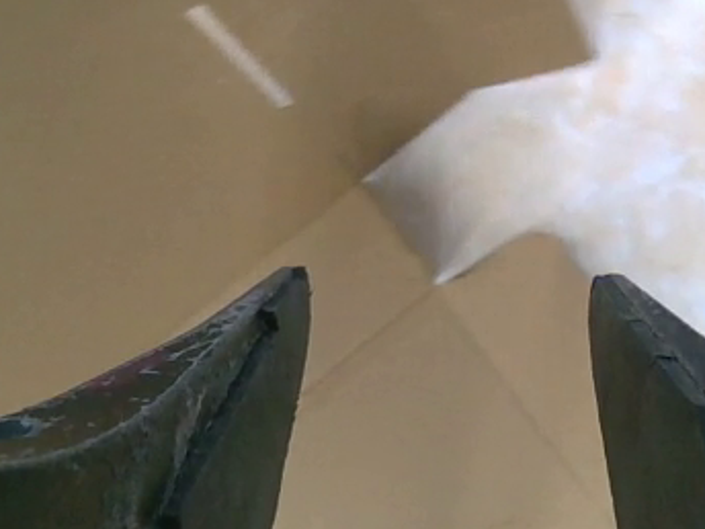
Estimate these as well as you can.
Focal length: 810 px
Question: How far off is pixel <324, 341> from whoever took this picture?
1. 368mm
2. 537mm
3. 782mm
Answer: 1

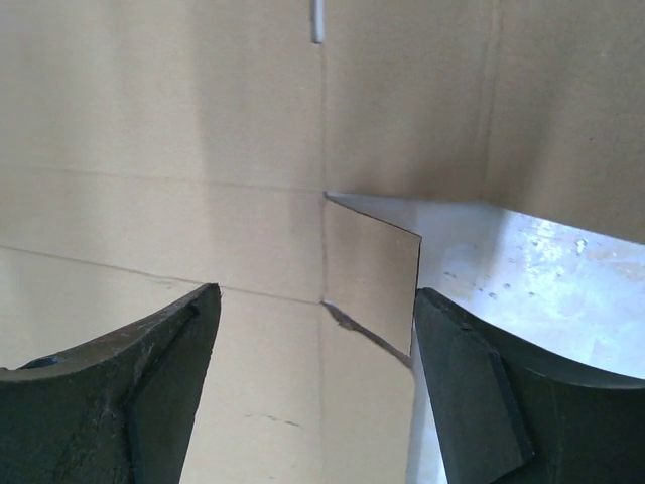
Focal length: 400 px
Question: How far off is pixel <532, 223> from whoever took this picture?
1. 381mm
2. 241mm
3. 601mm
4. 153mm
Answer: 4

